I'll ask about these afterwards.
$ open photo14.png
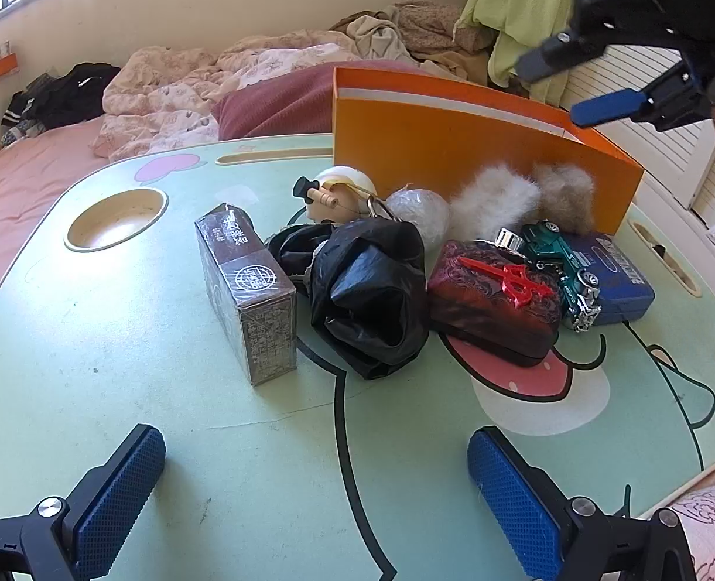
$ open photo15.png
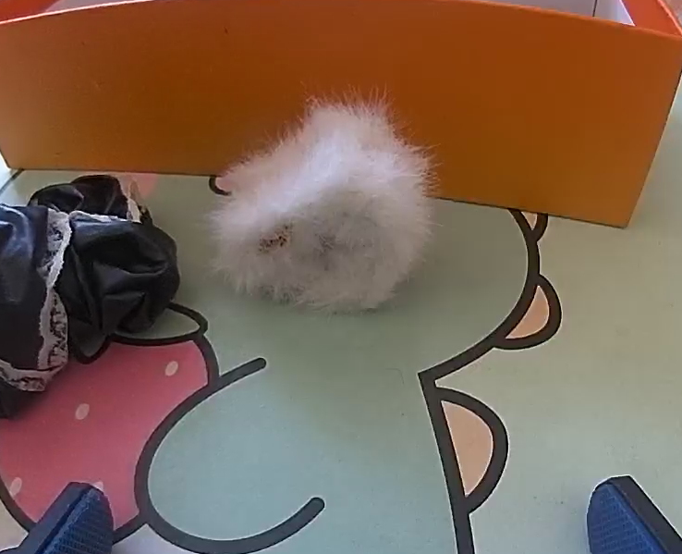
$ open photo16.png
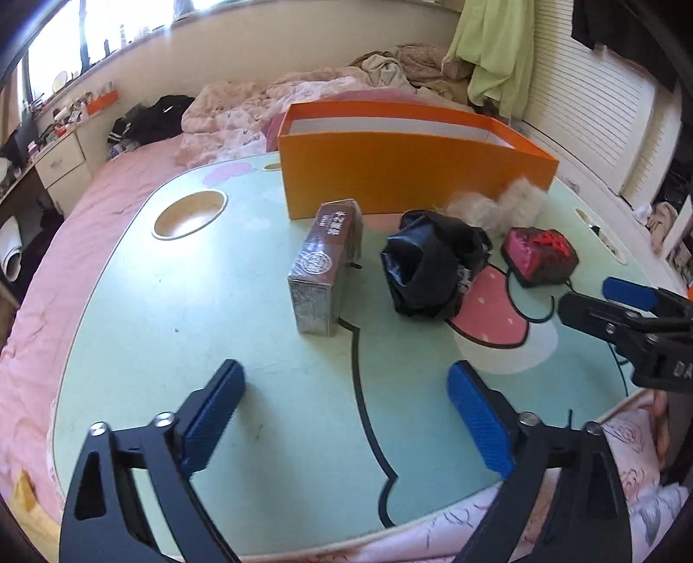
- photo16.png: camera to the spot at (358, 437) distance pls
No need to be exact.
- It's about 11 centimeters away.
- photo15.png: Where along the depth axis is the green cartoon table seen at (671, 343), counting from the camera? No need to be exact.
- Its depth is about 14 centimeters.
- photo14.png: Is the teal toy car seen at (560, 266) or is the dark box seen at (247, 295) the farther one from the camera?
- That would be the teal toy car.
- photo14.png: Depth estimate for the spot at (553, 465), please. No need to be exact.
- About 12 centimeters from the camera.
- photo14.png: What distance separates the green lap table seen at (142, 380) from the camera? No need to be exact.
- The camera is 12 centimeters from the green lap table seen at (142, 380).
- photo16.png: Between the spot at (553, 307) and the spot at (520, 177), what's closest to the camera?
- The spot at (553, 307) is in front.
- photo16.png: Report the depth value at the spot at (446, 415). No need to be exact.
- The spot at (446, 415) sits about 11 centimeters away.
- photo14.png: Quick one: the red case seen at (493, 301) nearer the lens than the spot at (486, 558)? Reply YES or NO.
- NO
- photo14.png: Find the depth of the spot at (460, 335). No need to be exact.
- The spot at (460, 335) sits about 15 centimeters away.
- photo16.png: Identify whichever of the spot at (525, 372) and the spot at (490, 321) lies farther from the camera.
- The spot at (490, 321) is deeper.
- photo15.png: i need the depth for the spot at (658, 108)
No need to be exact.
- The depth is 13 centimeters.
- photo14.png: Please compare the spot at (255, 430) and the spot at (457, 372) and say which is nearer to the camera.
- The spot at (255, 430) is nearer.
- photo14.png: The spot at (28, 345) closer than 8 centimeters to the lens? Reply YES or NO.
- NO
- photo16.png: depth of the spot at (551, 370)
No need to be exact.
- Roughly 12 centimeters from the viewpoint.
